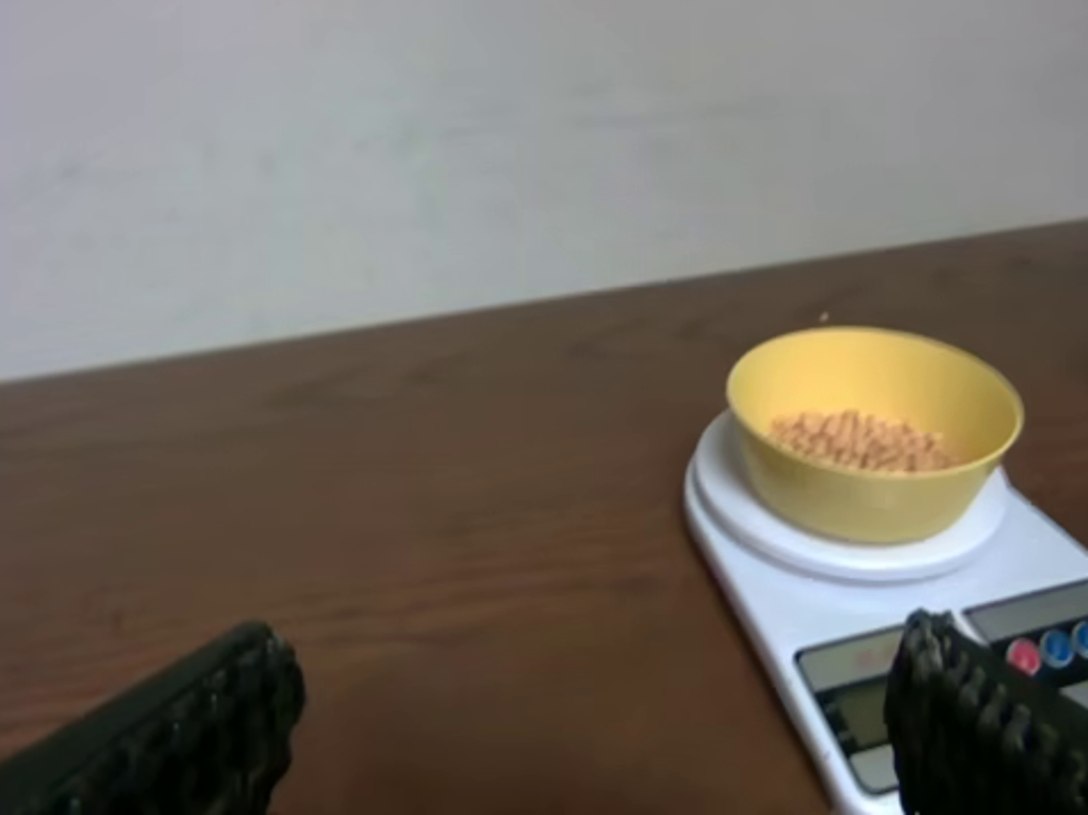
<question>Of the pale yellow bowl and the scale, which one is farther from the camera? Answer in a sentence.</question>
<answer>Between the scale and the pale yellow bowl, the object deeper in the scene is the pale yellow bowl.</answer>
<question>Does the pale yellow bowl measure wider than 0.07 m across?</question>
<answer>yes</answer>
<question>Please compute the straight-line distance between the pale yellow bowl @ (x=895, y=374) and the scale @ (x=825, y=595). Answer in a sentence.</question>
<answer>In the real scene, the pale yellow bowl @ (x=895, y=374) and the scale @ (x=825, y=595) are separated by 0.123 m, point to point.</answer>
